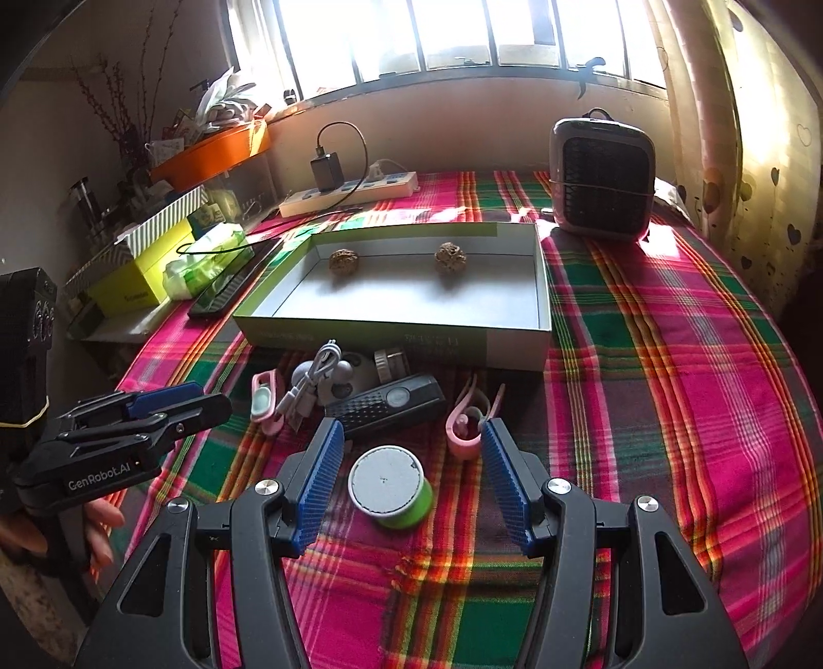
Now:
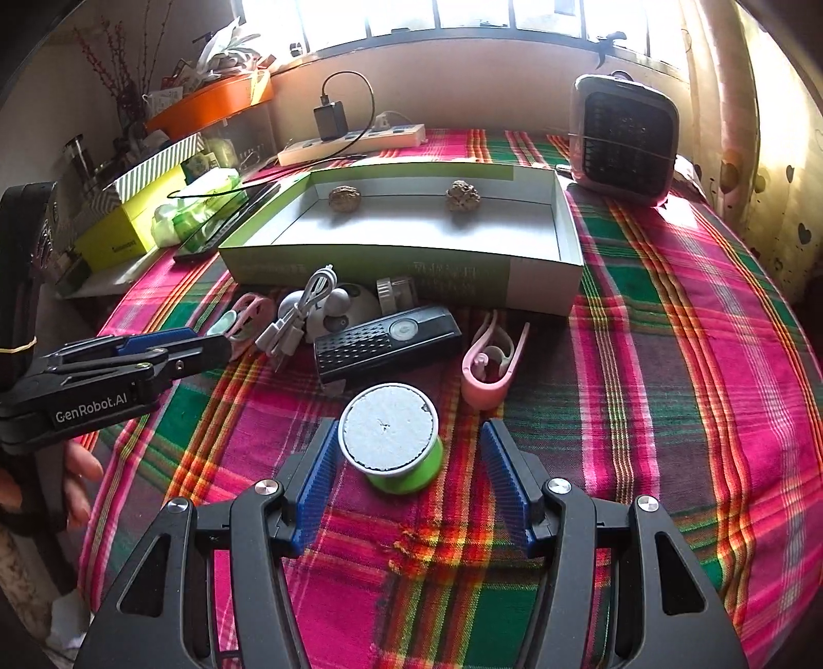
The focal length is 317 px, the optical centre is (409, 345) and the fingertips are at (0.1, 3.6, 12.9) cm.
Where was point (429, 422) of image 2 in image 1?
[417, 476]
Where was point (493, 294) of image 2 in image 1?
[474, 357]
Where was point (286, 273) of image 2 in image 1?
[295, 340]
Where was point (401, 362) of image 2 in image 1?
[396, 424]
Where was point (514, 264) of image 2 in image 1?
[491, 334]
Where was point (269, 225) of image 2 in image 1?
[276, 290]
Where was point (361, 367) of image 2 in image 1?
[364, 429]
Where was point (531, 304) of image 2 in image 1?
[509, 364]
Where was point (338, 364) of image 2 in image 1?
[346, 428]
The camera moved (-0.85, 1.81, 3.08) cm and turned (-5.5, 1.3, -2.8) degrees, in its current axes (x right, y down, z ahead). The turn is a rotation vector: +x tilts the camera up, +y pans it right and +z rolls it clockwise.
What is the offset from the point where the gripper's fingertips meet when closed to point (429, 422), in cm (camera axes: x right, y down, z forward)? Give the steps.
In image 1: (417, 476)
Lens distortion: small
With the camera's turn undone = (417, 476) rotated by (5.5, -1.3, 2.8) degrees = (404, 442)
Parallax in x = 404 - 429 = -25 px
Pixels from centre = 404 - 409 = -5 px
Depth = (focal length * move right - pixels from centre * move ahead) / parallax = (317 * (-0.85) - (-5) * 3.08) / (-25) = (-269.45 - (-15.4)) / (-25) = -254.05 / (-25) = 10.2 cm
Right of the camera = (x - centre x) * depth / focal length = (429 - 409) * 10.2 / 317 = 0.6 cm
Down from the camera = (y - centre y) * depth / focal length = (422 - 345) * 10.2 / 317 = 2.5 cm
Offset = (right, down, depth) - fingertips = (0.6, 2.5, 10.2) - (0.1, 3.6, 12.9) = (0.5, -1.1, -2.7) cm
If I closed now, would that point be between the fingertips? maybe
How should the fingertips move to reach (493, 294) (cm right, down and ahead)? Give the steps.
In image 1: (474, 357)
Lens distortion: small
With the camera's turn undone = (474, 357) rotated by (5.5, -1.3, 2.8) degrees = (467, 330)
Parallax in y = 330 - 294 = 36 px
Pixels from centre = 330 - 345 = -15 px
Depth = (focal length * move down - pixels from centre * move ahead) / parallax = (317 * 1.81 - (-15) * 3.08) / 36 = (573.77 - (-46.2)) / 36 = 619.97 / 36 = 17.2 cm
Right of the camera: about 4.7 cm
Down from the camera: about -2.9 cm
Offset = (right, down, depth) - fingertips = (4.7, -2.9, 17.2) - (0.1, 3.6, 12.9) = (4.6, -6.5, 4.3) cm
If I closed now, would that point be between the fingertips? no
